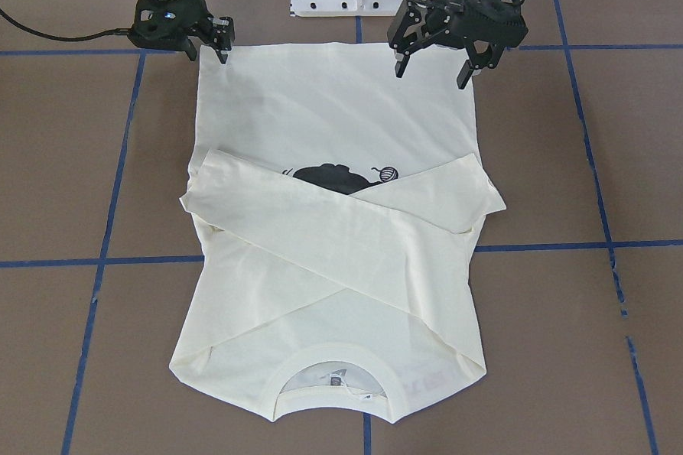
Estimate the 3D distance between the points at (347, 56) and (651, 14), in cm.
62.0
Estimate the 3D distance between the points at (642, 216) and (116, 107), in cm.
91.9
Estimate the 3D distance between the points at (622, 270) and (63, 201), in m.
0.90
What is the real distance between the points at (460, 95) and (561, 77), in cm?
19.9
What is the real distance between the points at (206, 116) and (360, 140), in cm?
27.0
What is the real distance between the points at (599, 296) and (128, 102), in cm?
85.4
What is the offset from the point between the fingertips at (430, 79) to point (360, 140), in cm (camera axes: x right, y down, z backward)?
-10.9, 6.8, -18.6
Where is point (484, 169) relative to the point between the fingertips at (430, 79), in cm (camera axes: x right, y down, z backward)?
10.3, 11.9, -17.2
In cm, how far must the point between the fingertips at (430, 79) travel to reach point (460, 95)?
24.6
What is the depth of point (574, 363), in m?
0.78
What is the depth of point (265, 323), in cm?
77.8
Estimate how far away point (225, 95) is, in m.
0.94
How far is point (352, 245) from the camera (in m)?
0.83
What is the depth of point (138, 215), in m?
0.84
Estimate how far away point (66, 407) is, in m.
0.72
